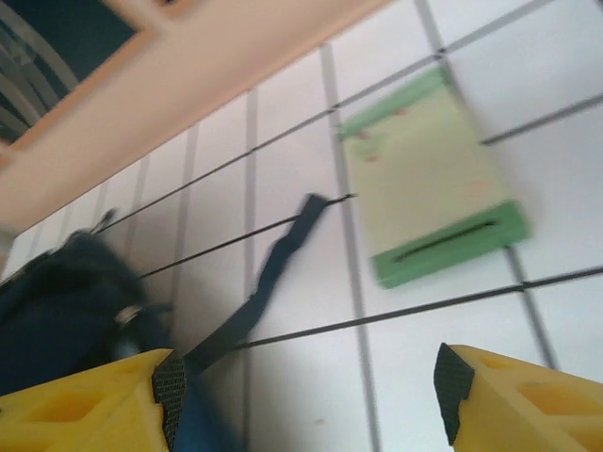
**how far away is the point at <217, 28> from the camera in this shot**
15.9 inches.

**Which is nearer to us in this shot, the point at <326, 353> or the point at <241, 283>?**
The point at <326, 353>.

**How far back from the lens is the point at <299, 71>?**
15.8 inches.

